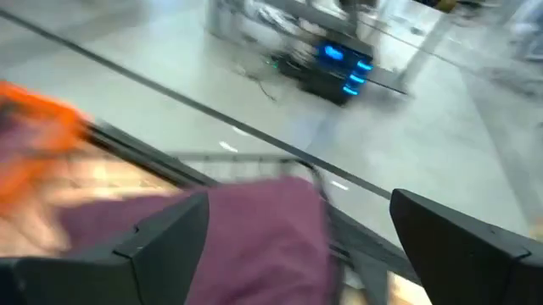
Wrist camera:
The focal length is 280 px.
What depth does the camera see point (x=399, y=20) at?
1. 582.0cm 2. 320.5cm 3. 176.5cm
2

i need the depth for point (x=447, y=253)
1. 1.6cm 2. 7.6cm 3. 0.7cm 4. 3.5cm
2

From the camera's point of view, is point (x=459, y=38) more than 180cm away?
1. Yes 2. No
1

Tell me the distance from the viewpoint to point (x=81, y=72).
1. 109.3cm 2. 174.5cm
2

